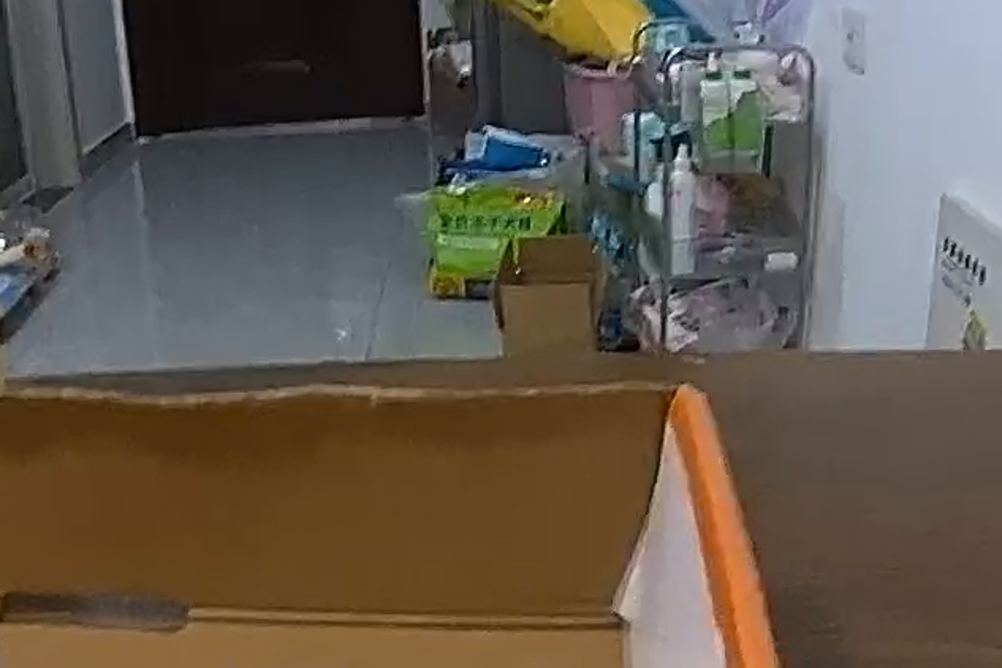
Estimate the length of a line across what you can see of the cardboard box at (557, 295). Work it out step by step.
Real span ≈ 18.4 cm
Edges: (494, 295), (600, 295)
Apparent span = 600 - 494 = 106 px
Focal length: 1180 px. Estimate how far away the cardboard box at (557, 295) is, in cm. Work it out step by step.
Distance from the camera = focal length * real span / apparent span = 1180 * 18.4 / 106 = 204.8 cm
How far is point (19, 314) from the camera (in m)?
2.95
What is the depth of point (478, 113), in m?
3.02
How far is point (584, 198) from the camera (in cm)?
254.2
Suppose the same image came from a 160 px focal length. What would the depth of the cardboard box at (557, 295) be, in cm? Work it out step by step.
Distance from the camera = focal length * real span / apparent span = 160 * 18.4 / 106 = 27.8 cm
